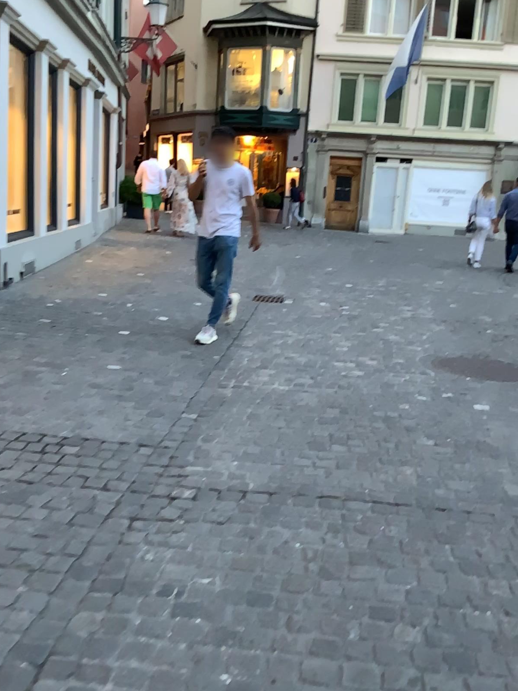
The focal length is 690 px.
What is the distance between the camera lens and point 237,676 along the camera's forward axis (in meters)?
1.88

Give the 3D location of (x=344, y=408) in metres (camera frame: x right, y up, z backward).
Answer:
(0.51, -0.37, -4.14)

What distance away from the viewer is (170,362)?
16.1ft

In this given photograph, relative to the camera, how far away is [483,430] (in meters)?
3.86

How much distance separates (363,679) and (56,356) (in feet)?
11.4

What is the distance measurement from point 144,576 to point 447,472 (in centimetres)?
159

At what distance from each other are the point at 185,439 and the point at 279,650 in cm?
167

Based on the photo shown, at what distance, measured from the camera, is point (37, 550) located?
2446 millimetres

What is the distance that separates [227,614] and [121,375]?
2.60 m

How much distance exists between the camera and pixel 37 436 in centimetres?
343

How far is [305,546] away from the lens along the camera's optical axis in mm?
2545

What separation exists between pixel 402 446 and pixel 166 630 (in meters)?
1.84

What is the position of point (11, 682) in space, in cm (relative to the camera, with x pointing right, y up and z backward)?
(-64, -87, -183)

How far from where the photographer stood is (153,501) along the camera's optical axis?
2.87m

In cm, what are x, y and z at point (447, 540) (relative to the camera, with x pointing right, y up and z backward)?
(72, -74, -263)

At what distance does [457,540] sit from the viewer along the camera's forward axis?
2632mm

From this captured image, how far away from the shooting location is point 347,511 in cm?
283

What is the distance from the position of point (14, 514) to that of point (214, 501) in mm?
781
